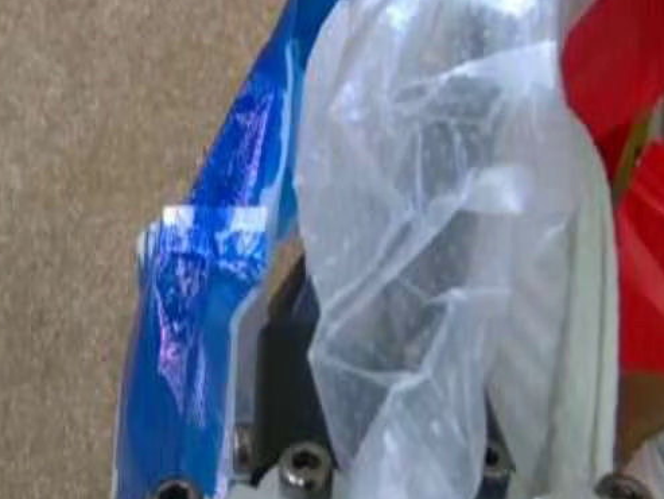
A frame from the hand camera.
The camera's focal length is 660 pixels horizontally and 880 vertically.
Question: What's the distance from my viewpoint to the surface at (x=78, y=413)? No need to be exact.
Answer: 15 inches

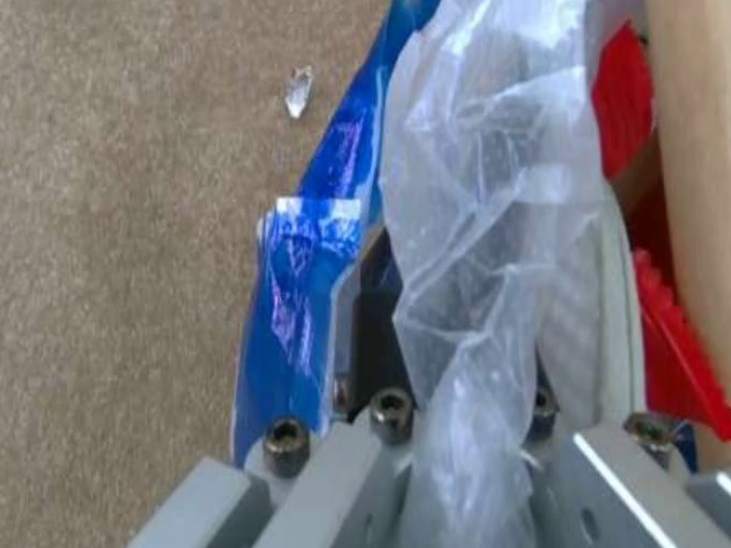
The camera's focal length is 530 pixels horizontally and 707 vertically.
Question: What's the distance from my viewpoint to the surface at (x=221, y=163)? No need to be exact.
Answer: 16 inches

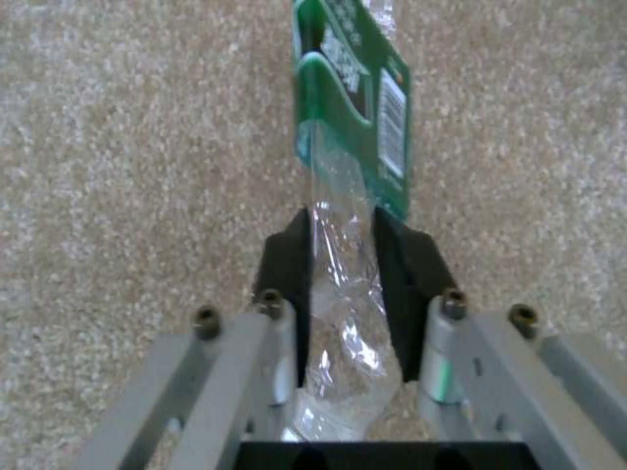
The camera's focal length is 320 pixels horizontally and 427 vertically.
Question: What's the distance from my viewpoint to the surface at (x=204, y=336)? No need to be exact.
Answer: 3 inches

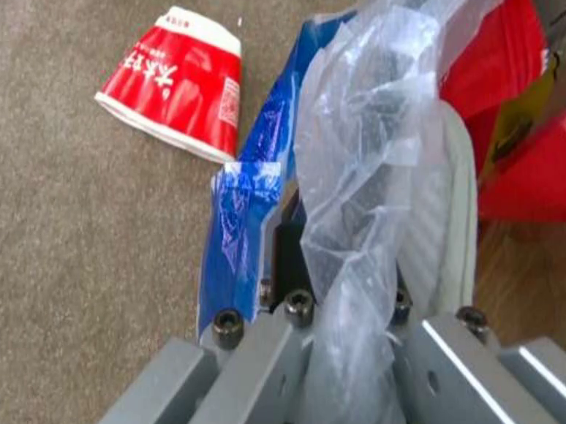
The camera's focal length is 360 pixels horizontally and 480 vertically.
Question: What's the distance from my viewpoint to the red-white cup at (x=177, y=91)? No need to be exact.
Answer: 15 inches

